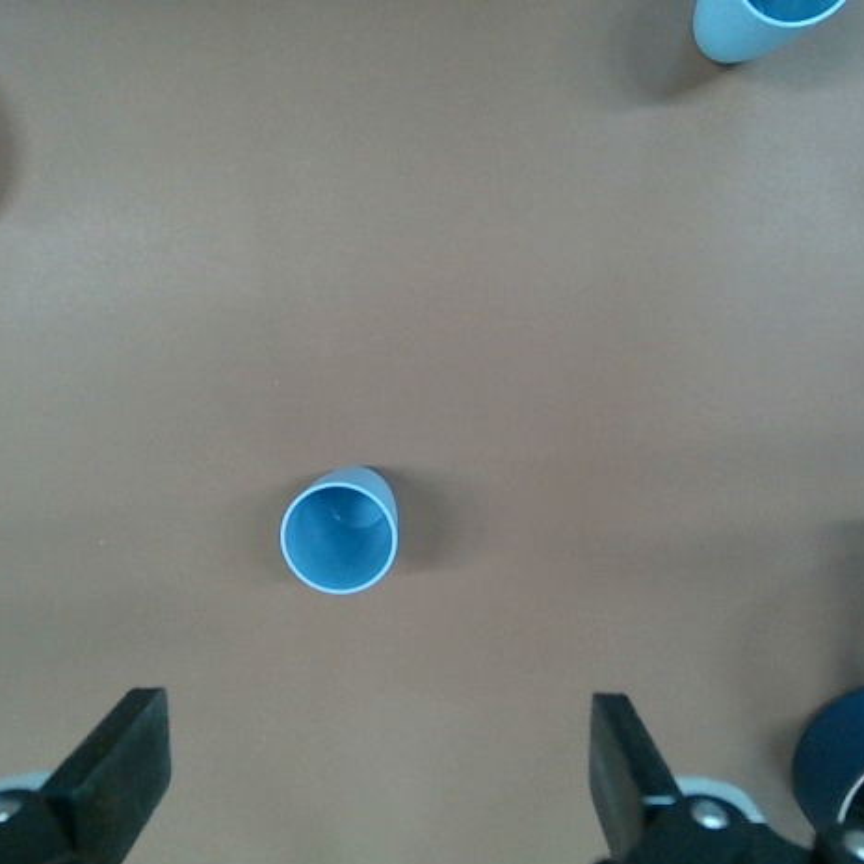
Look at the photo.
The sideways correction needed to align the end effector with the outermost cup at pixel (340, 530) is 6.0 cm to the left.
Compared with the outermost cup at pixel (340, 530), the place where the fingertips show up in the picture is lower.
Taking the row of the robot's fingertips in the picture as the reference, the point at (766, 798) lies below it.
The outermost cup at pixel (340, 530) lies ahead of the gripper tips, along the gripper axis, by 41.5 cm.
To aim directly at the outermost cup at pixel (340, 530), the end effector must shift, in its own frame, down.
